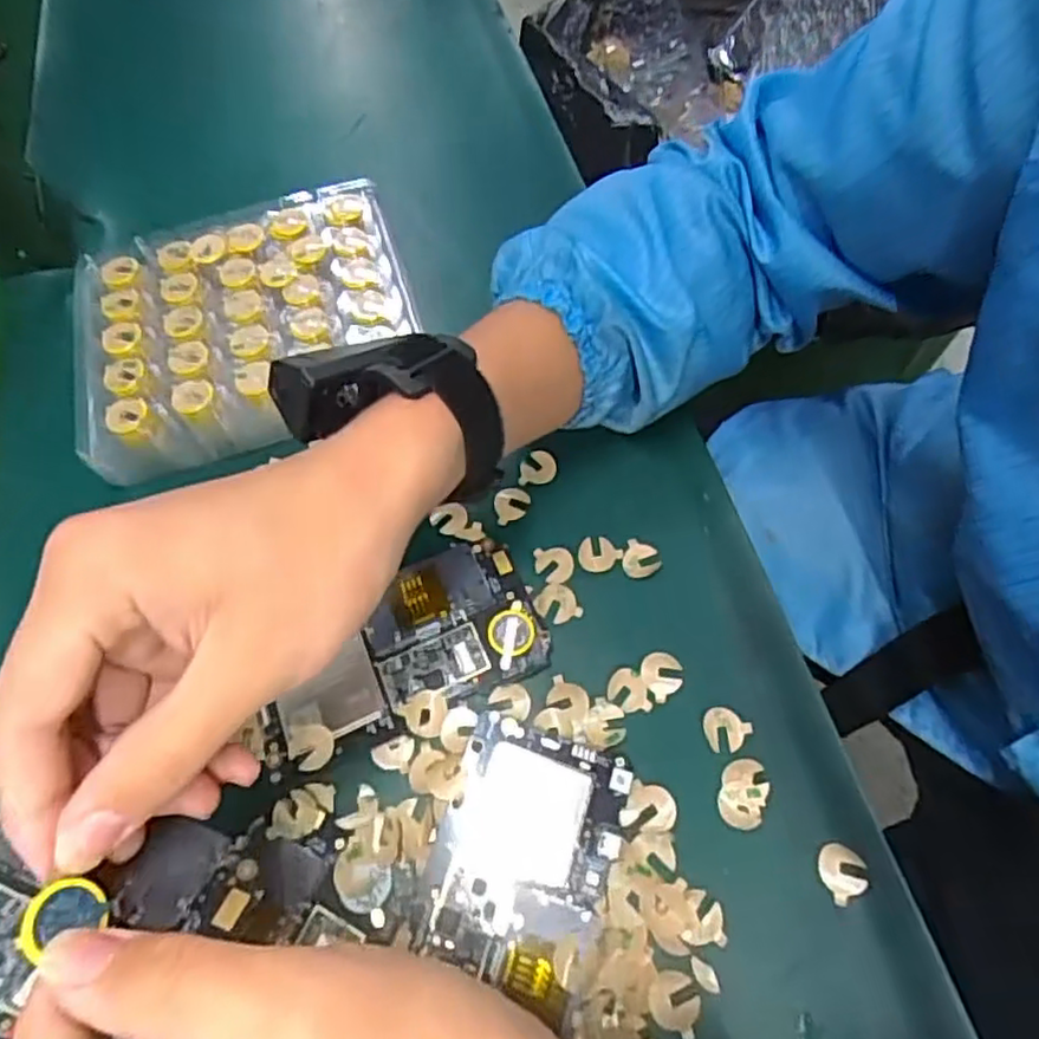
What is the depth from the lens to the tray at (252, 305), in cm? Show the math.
Edge pixels: (76, 384), (409, 286)
True size across the view ≈ 18.8 cm
Apparent size = √((409 - 76)² + (384 - 286)²) = 347 px
Focal length ≈ 770 px
Distance = focal length · true size / apparent size = 770 · 18.8 / 347 = 41.7 cm
